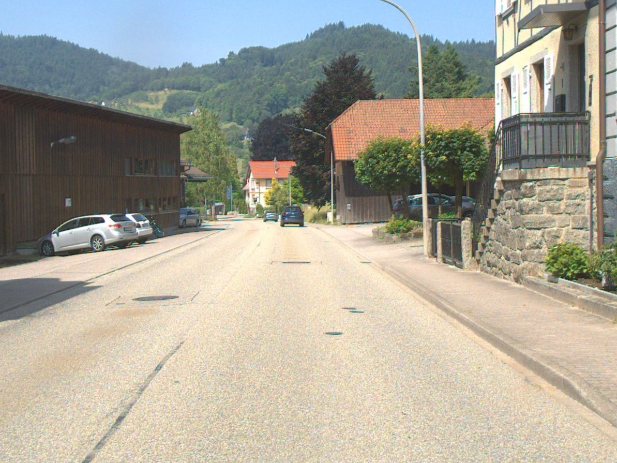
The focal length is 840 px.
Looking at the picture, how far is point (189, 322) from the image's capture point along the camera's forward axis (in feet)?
36.6

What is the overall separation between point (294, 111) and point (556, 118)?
6203 cm

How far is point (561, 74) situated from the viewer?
1638cm

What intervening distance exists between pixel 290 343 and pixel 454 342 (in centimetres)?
193

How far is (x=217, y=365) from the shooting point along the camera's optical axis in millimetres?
8246

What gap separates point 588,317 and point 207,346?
4.87 m

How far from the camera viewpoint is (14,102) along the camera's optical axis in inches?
1448

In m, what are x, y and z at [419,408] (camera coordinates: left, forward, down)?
(-0.87, 6.61, 1.32)

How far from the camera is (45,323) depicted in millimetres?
11956

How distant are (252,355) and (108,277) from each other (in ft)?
41.1

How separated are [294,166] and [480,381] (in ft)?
223

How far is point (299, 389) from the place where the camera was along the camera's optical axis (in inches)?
286

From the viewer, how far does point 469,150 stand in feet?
78.5

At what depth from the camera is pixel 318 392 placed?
700cm

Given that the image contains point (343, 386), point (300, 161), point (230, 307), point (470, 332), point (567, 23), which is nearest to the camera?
point (343, 386)

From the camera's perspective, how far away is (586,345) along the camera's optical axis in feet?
28.8

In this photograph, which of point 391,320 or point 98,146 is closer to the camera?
point 391,320

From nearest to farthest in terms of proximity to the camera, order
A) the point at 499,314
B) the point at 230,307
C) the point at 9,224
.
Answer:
the point at 499,314 < the point at 230,307 < the point at 9,224

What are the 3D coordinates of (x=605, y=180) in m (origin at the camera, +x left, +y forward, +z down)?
(-4.99, 14.12, -0.82)

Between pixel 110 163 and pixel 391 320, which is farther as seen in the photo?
pixel 110 163

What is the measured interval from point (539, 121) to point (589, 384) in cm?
843

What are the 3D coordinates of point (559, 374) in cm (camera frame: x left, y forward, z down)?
(-226, 761, 123)

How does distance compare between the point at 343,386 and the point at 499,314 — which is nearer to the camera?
the point at 343,386
